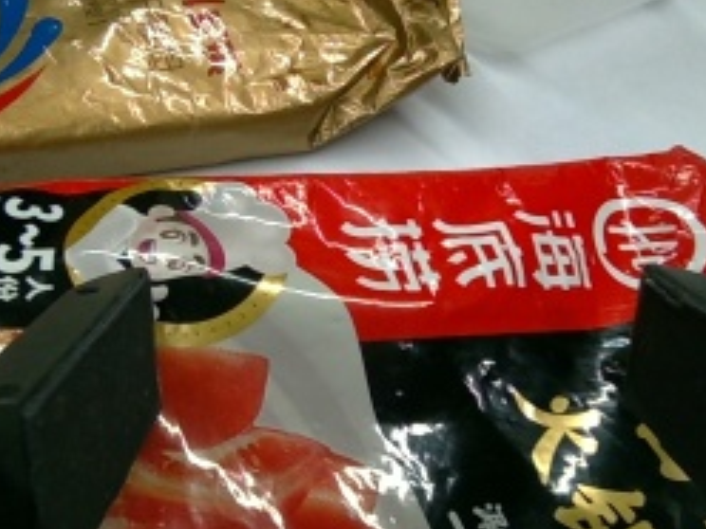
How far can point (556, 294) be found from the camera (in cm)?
13.4

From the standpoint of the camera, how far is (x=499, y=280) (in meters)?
0.129

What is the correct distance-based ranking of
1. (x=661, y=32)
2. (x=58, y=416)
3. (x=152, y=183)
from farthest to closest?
(x=661, y=32) > (x=152, y=183) > (x=58, y=416)

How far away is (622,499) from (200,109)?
126 mm

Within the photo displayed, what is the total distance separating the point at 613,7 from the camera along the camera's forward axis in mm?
233

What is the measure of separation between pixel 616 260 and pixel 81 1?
14.8 cm

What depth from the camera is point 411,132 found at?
0.633ft

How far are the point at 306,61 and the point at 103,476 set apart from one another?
128 mm

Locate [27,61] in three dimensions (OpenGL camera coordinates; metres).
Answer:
(-0.077, 0.048, -0.143)

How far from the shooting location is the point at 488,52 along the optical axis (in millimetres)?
219

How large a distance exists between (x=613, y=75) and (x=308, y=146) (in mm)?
128

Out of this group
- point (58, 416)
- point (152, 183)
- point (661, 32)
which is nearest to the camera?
point (58, 416)

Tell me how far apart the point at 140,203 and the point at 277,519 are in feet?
0.205

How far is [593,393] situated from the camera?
0.125 m

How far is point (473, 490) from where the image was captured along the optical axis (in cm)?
11.0

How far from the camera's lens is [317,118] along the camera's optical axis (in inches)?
6.72

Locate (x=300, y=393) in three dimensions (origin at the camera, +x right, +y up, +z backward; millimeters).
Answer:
(-9, -23, -108)

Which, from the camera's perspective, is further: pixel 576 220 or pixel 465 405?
pixel 576 220

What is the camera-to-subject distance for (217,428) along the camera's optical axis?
10.2cm

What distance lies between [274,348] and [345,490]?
0.027 meters

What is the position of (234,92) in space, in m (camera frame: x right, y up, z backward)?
(-0.031, 0.045, -0.159)

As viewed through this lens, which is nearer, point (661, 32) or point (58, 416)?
point (58, 416)

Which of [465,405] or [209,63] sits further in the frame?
[209,63]
